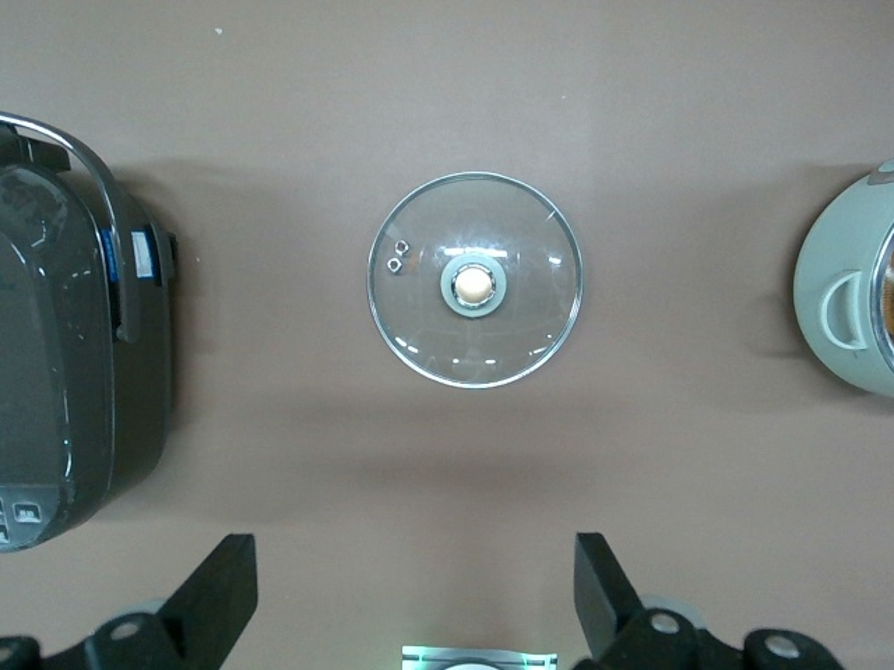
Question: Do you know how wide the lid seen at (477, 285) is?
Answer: 23.9 centimetres.

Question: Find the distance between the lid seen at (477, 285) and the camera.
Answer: 57.8 centimetres.

